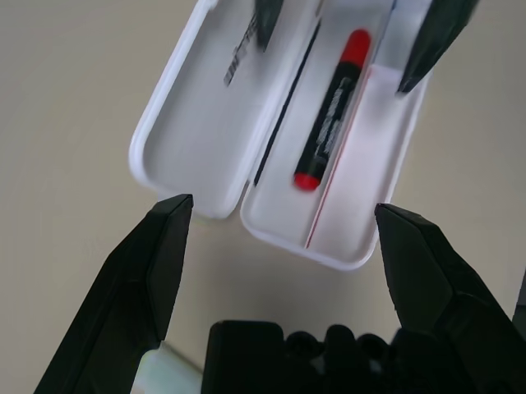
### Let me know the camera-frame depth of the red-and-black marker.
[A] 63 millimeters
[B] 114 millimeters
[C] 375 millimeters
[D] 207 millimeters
[D] 207 millimeters

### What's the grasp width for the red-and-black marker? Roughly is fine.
15 millimeters

